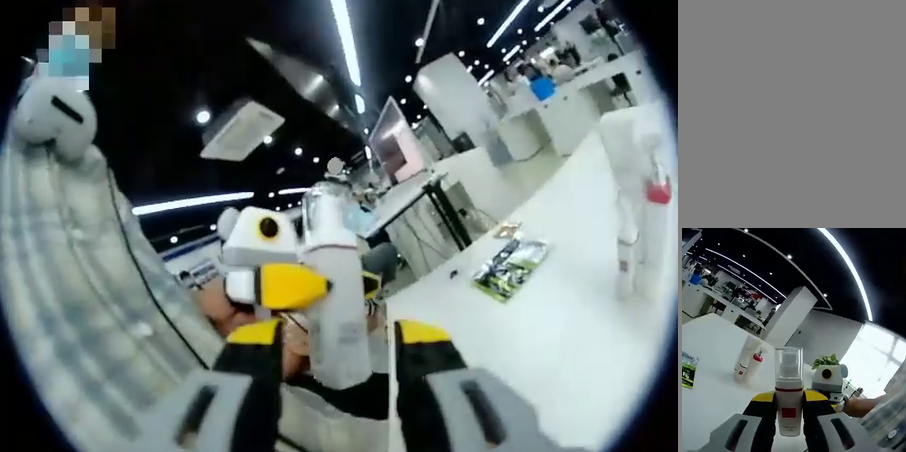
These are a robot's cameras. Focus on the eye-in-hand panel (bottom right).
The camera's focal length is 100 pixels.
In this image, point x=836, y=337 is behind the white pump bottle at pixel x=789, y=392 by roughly 266 centimetres.
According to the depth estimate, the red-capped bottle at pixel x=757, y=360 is 35 centimetres from the camera.
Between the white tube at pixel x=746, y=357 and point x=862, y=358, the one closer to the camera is the white tube at pixel x=746, y=357.
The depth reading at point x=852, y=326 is 252 centimetres.
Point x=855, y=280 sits 126 centimetres from the camera.
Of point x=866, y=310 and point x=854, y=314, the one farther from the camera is point x=854, y=314.
